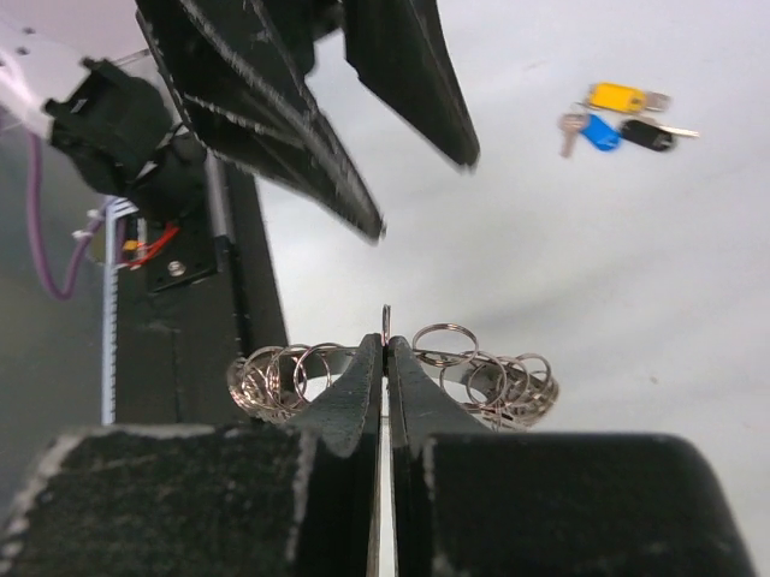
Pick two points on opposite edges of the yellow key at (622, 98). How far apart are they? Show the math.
Real size ≈ 4.9 cm
Opposite edges: (590, 93), (645, 103)
Size in pixels = √((645 - 590)² + (103 - 93)²) = 56 px
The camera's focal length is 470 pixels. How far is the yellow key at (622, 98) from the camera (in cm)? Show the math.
Distance from the camera = focal length × real size / size in pixels = 470 × 4.9 / 56 = 41.1 cm
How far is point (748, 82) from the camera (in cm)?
41.9
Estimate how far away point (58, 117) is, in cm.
33.9
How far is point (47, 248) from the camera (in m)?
0.51
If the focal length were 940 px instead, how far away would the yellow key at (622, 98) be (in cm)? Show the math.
Distance from the camera = focal length × real size / size in pixels = 940 × 4.9 / 56 = 82.2 cm
